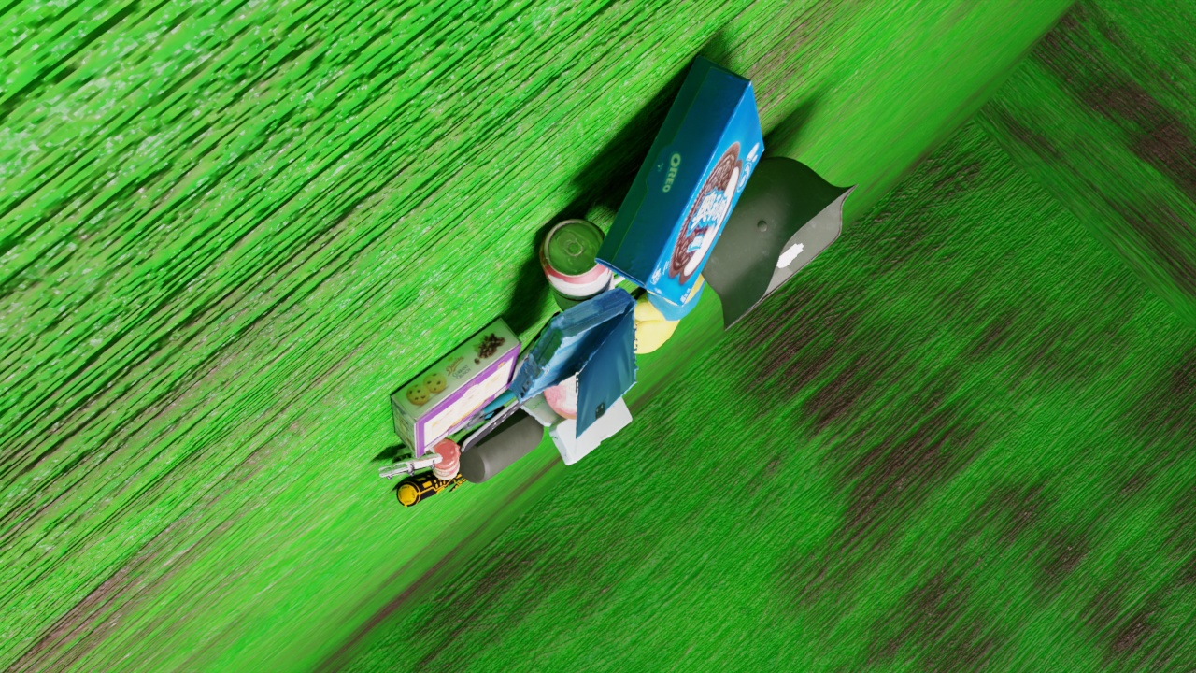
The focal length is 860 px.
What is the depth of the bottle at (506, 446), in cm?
135.3
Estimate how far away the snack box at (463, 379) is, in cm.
94.4
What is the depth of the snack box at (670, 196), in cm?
82.9
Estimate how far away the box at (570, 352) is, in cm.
91.4
